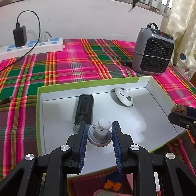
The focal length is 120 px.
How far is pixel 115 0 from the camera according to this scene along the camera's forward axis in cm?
40.5

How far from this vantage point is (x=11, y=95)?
0.20 meters

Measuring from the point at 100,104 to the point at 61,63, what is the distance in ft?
0.55

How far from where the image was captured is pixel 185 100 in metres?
0.27

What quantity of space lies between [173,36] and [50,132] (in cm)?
77.7

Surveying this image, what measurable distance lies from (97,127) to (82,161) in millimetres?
41

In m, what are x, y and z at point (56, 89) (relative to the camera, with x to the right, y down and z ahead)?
(-0.072, -0.014, 0.196)

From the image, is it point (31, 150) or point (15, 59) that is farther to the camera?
point (15, 59)

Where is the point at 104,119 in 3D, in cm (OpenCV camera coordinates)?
(0.6, 1.9, 10.6)

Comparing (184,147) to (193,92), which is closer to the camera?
(184,147)

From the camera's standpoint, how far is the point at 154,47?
0.829 feet

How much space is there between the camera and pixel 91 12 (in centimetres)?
42.7

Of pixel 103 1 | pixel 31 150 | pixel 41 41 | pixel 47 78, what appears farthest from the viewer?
pixel 103 1

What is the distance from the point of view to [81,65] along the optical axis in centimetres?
29.7

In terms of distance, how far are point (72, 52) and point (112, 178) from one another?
36.0 cm

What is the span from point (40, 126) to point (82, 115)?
0.209 ft

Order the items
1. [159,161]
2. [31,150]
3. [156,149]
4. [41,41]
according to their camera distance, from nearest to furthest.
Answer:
1. [159,161]
2. [31,150]
3. [156,149]
4. [41,41]

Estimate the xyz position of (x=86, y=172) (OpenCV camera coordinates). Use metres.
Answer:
(-0.016, 0.098, 0.133)

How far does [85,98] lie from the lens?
0.20 metres

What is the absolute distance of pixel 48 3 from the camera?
33.9 cm

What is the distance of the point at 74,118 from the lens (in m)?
0.17

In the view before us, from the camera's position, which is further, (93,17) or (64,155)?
(93,17)

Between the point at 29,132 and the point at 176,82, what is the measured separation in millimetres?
413
